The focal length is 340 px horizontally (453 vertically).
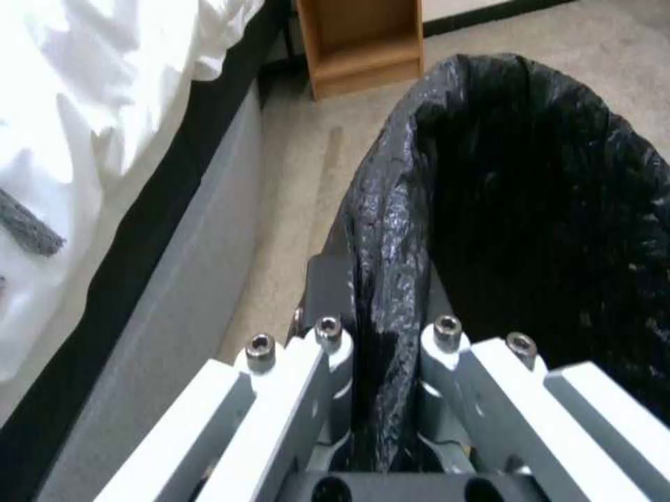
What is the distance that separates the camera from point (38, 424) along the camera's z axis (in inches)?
12.41

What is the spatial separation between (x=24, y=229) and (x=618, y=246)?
40.8 cm

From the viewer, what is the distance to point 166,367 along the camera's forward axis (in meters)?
0.49

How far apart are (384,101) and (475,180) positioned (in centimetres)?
101.5

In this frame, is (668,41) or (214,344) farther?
(668,41)

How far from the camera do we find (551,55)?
1.08 metres

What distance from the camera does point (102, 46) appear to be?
0.35 m

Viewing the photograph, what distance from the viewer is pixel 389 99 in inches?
44.74

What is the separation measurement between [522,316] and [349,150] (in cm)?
79.8

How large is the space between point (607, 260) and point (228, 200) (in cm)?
61.3

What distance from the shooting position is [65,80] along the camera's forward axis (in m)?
0.31

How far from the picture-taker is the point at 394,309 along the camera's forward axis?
96mm

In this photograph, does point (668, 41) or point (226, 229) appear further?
point (668, 41)

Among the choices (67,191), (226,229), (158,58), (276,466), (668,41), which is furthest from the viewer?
(668,41)

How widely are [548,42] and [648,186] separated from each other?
1.22 metres

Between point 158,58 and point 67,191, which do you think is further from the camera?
point 158,58

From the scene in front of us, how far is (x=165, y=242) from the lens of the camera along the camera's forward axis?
1.702 feet

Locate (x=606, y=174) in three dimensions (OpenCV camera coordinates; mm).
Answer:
(157, -32, 193)

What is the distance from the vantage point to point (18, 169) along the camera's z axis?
0.831 ft

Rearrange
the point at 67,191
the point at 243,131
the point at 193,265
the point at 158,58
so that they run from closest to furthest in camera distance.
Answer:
the point at 67,191 < the point at 158,58 < the point at 193,265 < the point at 243,131

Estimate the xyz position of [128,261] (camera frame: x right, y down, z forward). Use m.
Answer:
(-0.265, 0.012, 0.438)

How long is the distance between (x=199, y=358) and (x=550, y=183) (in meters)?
0.53

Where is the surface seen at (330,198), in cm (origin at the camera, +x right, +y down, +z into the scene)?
(-0.7, -9.7, 86.5)
